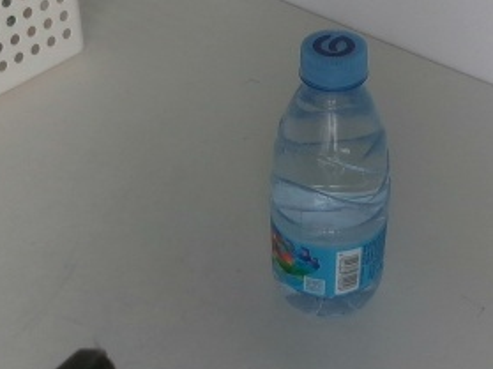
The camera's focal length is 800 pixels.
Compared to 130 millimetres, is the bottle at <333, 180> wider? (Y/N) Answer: N
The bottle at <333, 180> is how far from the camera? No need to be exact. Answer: 384 millimetres
